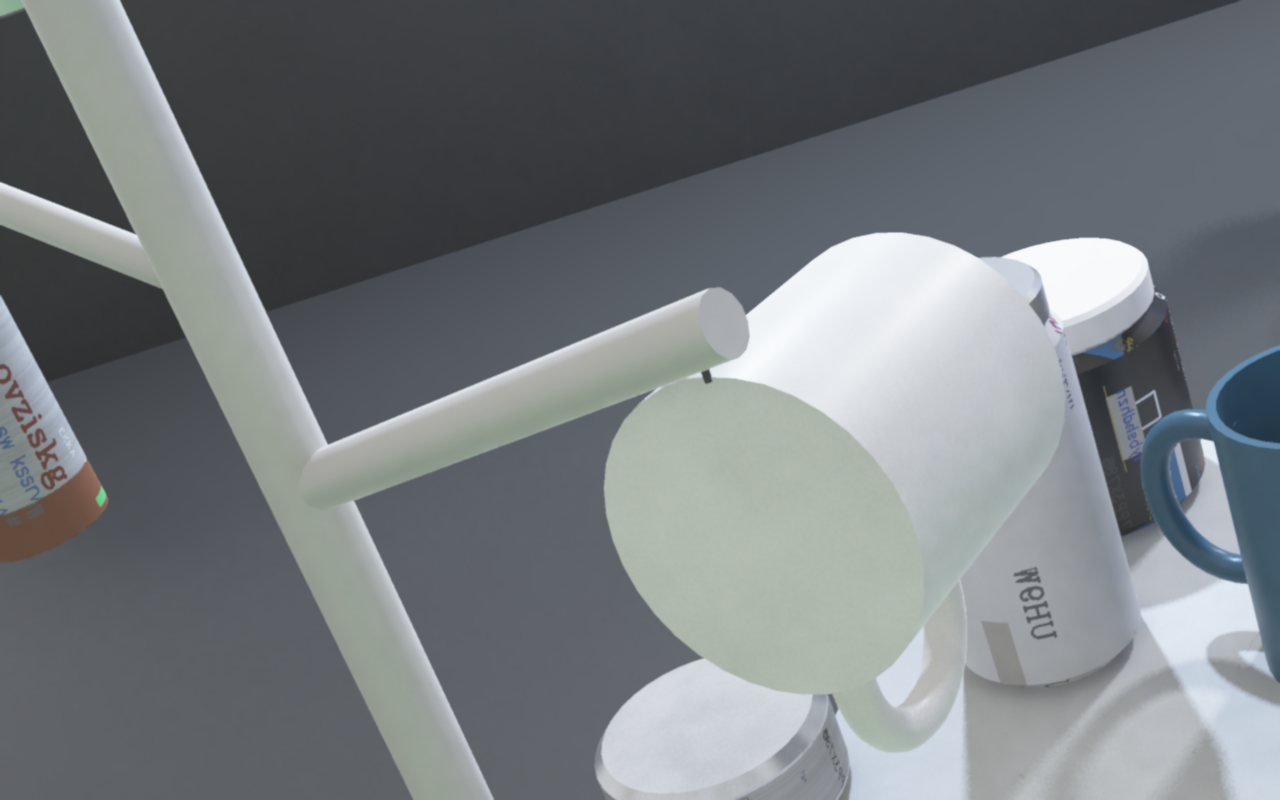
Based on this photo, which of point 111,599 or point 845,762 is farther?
point 111,599

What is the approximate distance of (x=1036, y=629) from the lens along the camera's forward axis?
2.013ft

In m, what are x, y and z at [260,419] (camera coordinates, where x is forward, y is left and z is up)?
(0.404, 0.085, -0.004)

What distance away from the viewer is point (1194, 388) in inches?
30.88

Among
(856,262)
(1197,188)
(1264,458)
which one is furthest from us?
(1197,188)

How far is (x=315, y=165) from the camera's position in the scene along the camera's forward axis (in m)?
1.315

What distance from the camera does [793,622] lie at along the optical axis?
0.355m

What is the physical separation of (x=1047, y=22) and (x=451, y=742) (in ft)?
3.062

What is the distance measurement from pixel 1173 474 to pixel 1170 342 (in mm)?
51

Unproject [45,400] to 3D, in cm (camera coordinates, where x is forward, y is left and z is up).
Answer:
(45.3, 15.0, 0.0)

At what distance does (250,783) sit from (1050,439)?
0.478 m

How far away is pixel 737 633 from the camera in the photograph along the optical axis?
36.5 cm

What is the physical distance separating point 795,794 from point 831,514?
27.7 centimetres

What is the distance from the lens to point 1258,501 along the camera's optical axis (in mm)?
550

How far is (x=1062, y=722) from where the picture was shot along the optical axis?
2.005 ft

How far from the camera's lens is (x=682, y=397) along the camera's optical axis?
34.5cm

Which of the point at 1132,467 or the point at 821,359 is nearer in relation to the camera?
the point at 821,359
